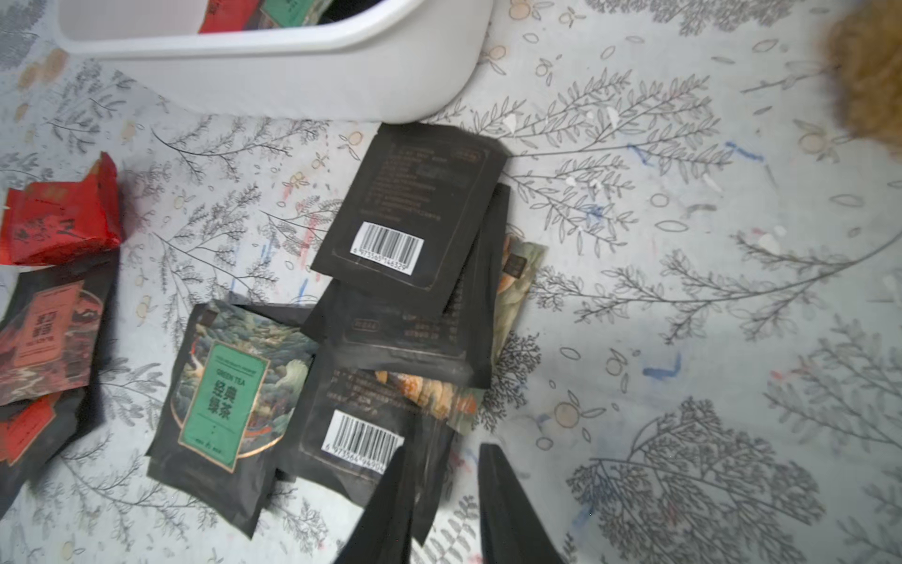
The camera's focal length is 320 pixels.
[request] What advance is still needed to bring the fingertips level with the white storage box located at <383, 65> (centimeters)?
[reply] Approx. 8.7 centimeters.
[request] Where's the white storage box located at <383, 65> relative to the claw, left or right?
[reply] Left.
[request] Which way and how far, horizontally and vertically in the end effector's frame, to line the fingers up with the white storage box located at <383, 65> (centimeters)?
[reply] Left 2.7 centimeters, up 10.4 centimeters.
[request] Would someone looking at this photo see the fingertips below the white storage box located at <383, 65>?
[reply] Yes.
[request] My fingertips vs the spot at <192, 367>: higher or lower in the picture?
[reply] Lower.
